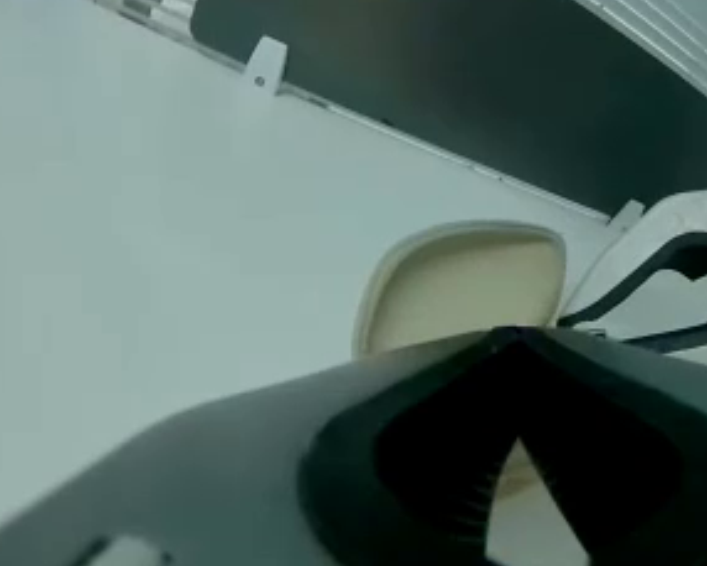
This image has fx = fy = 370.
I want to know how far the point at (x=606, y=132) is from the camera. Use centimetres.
43.9

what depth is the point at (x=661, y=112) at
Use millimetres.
399

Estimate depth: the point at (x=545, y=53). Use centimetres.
37.6

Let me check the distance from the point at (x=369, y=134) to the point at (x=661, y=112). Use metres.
0.462

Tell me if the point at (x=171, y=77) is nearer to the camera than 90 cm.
yes

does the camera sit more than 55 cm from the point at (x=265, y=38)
no

